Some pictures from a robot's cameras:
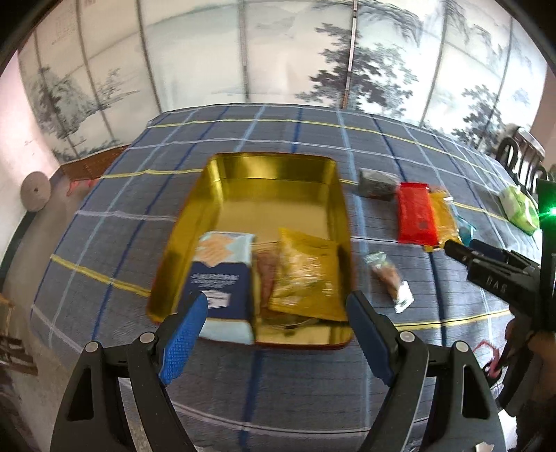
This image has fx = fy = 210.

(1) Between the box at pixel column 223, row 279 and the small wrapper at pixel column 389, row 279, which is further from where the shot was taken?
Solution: The small wrapper
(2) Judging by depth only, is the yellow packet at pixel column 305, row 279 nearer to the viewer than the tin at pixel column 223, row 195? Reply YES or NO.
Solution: YES
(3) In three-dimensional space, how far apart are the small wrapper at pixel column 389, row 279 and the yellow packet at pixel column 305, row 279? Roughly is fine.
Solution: Approx. 99 mm
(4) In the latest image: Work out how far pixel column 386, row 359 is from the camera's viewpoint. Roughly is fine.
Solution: Approx. 61 mm
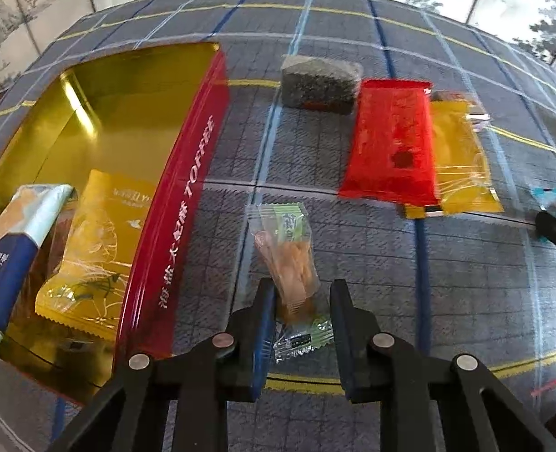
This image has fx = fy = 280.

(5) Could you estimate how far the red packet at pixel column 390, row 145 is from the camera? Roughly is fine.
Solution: Approx. 163 mm
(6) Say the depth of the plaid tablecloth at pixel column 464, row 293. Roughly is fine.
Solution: Approx. 138 mm
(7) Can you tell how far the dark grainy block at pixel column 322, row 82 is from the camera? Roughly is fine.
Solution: Approx. 181 mm
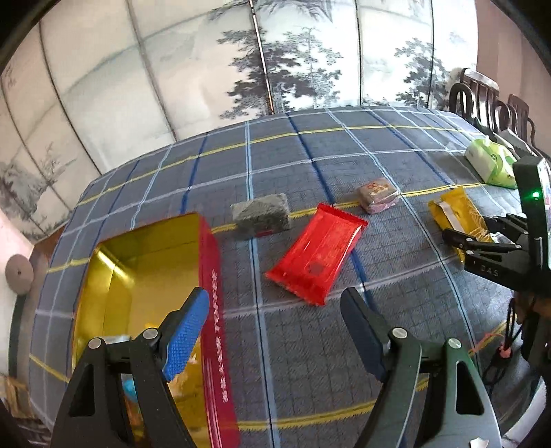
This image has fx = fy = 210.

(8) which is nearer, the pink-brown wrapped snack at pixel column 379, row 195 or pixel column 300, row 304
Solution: Pixel column 300, row 304
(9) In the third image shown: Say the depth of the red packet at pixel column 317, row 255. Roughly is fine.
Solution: Approx. 200 mm
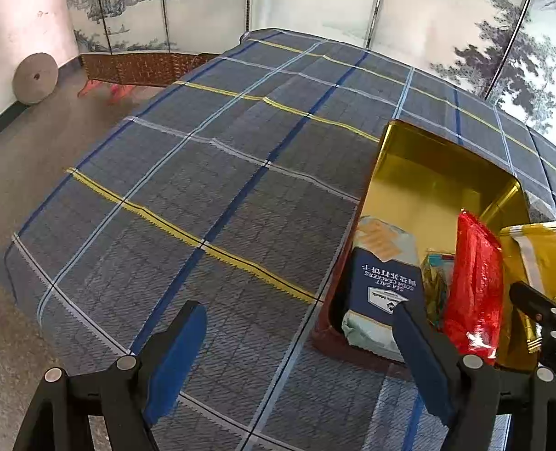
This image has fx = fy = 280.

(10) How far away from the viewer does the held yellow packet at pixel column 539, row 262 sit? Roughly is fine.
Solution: Approx. 141 mm
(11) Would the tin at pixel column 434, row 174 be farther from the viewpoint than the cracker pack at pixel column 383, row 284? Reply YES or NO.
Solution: YES
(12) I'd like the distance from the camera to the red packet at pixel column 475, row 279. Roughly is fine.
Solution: Approx. 145 mm
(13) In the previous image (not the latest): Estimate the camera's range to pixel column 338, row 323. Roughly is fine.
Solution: Approx. 169 mm
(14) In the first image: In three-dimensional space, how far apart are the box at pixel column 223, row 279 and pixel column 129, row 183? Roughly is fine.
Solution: Approx. 319 mm
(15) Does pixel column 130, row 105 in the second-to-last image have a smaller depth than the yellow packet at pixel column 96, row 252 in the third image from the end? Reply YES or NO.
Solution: NO
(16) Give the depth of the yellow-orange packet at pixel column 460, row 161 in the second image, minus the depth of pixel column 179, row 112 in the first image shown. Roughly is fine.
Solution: -378 mm
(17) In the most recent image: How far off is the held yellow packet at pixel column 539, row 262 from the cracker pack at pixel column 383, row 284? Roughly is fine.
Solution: Approx. 131 mm
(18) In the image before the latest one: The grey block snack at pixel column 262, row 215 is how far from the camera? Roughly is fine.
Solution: Approx. 218 mm
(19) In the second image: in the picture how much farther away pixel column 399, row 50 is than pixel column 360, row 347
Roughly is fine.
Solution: Approx. 184 mm
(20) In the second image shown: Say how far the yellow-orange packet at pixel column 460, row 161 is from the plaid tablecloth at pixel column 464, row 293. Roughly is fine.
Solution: Approx. 90 mm
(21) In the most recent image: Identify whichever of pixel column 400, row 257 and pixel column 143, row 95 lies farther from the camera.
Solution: Pixel column 143, row 95
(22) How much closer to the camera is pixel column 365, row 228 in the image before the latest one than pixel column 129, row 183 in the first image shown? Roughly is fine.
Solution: 106 mm
